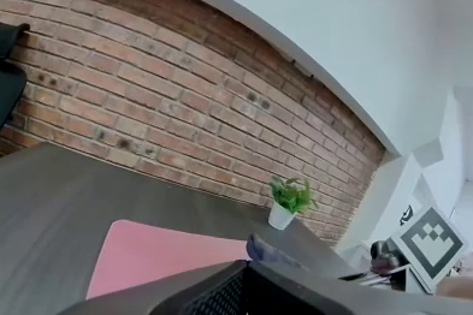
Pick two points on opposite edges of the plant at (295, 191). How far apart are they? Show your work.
True size ≈ 14.8 cm
Endpoints: (275, 198), (309, 188)
Size in the image = √((309 - 275)² + (198 - 188)²) = 35 px
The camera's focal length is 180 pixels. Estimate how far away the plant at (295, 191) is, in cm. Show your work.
Depth = focal length · true size / size in the image = 180 · 14.8 / 35 = 76.1 cm
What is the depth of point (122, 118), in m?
0.564
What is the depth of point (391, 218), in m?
1.177
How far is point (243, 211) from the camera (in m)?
0.757
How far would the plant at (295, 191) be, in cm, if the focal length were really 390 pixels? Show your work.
Depth = focal length · true size / size in the image = 390 · 14.8 / 35 = 164.9 cm
